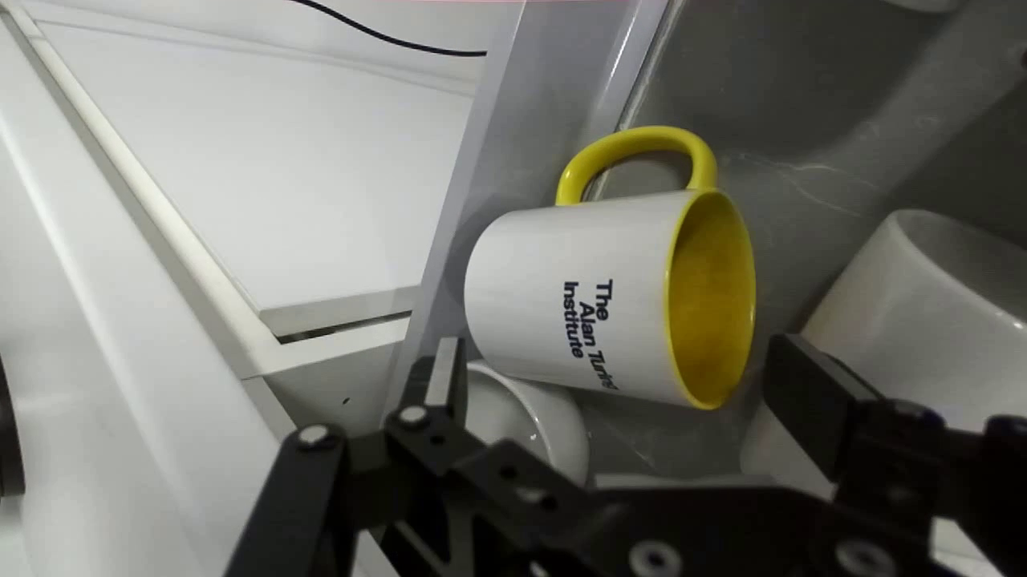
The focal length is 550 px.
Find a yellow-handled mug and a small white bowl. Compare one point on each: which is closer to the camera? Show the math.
Yellow-handled mug: at (611, 281), depth ~ 18.8 cm
Small white bowl: at (525, 411), depth ~ 27.7 cm
Depths: 18.8 < 27.7
Answer: yellow-handled mug
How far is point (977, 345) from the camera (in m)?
0.132
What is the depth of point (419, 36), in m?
0.901
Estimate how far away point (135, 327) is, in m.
0.219
